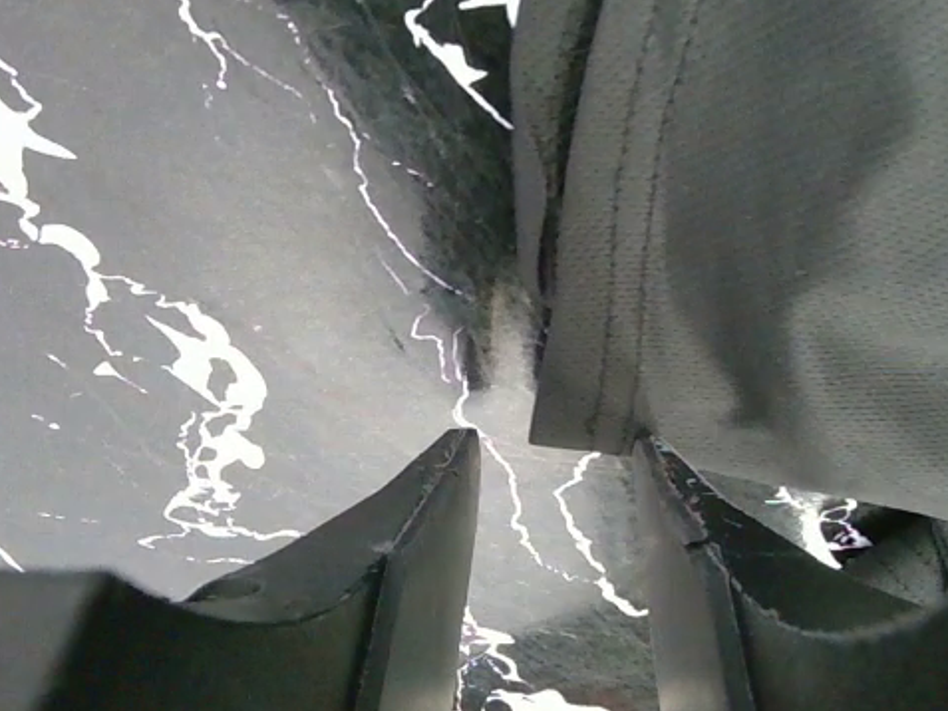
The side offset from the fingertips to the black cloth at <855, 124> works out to 44 millimeters to the right.
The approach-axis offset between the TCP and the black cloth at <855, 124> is 17 millimeters.
